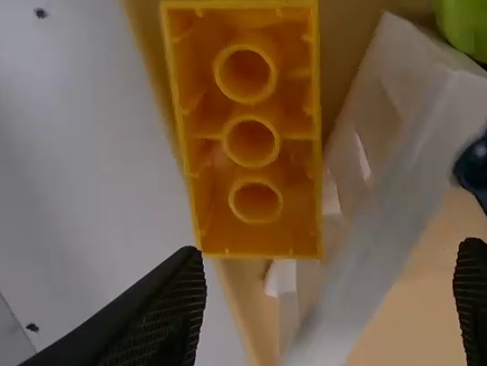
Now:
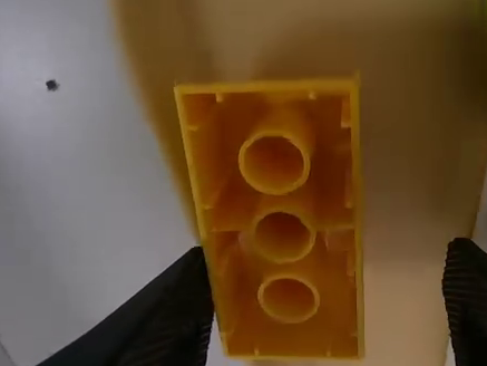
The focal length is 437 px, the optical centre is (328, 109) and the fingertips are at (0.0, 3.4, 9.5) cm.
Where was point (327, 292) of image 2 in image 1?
[289, 199]
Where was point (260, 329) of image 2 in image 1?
[230, 231]
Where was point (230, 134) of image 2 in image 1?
[207, 52]
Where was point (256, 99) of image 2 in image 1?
[231, 24]
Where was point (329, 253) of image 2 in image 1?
[293, 167]
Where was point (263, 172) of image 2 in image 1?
[236, 83]
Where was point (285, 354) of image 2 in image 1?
[252, 252]
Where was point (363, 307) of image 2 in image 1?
[322, 206]
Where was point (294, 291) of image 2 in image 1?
[263, 198]
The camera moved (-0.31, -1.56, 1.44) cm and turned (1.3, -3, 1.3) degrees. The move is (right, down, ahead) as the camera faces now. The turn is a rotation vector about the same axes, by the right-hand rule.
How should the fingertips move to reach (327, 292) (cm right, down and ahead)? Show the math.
Match in image 1: (289, 199)
Lens distortion: small
With the camera's turn undone = (289, 199) rotated by (-1.3, 3, -1.3) degrees = (314, 210)
Disparity in y = 210 - 292 = -82 px
Pixels from centre = 210 - 109 = 101 px
Depth = (focal length * move down - pixels from centre * move ahead) / disparity = (437 * (-1.56) - 101 * 1.44) / (-82) = (-681.72 - 145.44) / (-82) = -827.16 / (-82) = 10.1 cm
Right of the camera = (x - centre x) * depth / focal length = (327 - 328) * 10.1 / 437 = 0.0 cm
Down from the camera = (y - centre y) * depth / focal length = (292 - 109) * 10.1 / 437 = 4.2 cm
From the fingertips = (right, down, depth) - fingertips = (0.0, 4.2, 10.1) - (0.0, 3.4, 9.5) = (0.0, 0.8, 0.6) cm
Between the fingers? maybe
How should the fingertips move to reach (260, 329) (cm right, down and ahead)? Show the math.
Match in image 1: (230, 231)
Lens distortion: small
With the camera's turn undone = (230, 231) rotated by (-1.3, 3, -1.3) degrees = (256, 242)
Disparity in y = 242 - 329 = -87 px
Pixels from centre = 242 - 109 = 133 px
Depth = (focal length * move down - pixels from centre * move ahead) / disparity = (437 * (-1.56) - 133 * 1.44) / (-87) = (-681.72 - 191.52) / (-87) = -873.24 / (-87) = 10.0 cm
Right of the camera = (x - centre x) * depth / focal length = (260 - 328) * 10.0 / 437 = -1.6 cm
Down from the camera = (y - centre y) * depth / focal length = (329 - 109) * 10.0 / 437 = 5.0 cm
From the fingertips = (right, down, depth) - fingertips = (-1.6, 5.0, 10.0) - (0.0, 3.4, 9.5) = (-1.6, 1.6, 0.5) cm
Between the fingers? maybe
